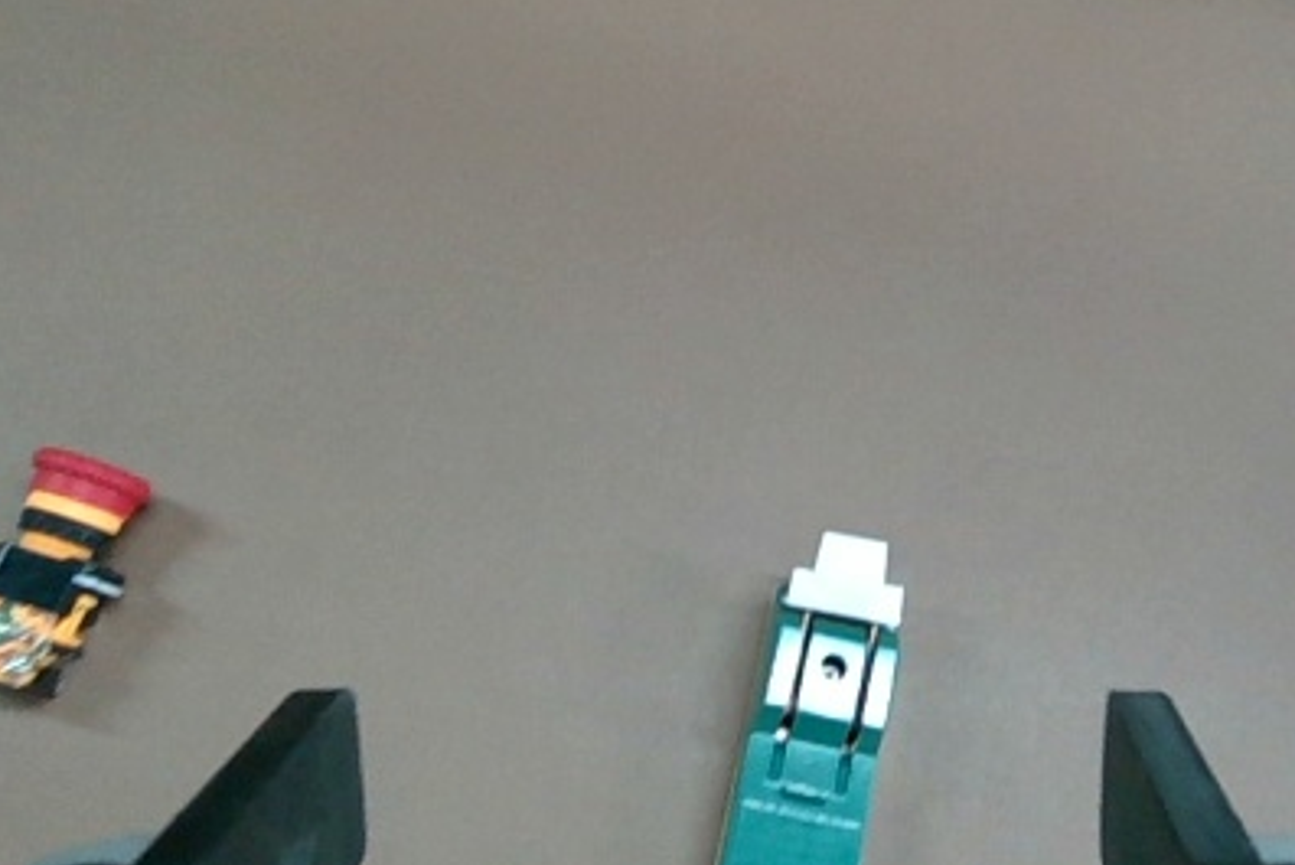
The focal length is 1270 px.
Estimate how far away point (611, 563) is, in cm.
45.7
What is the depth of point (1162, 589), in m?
0.48
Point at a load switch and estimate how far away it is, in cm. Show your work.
Location: (813, 771)
Opposite edges: (743, 749), (874, 773)
Span in pixels = √((874 − 743)² + (773 − 749)²) = 133 px
Physical span ≈ 4.3 cm
Depth = focal length × physical span ÷ span in pixels = 1270 × 4.3 ÷ 133 = 41.1 cm
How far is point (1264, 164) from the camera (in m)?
0.57
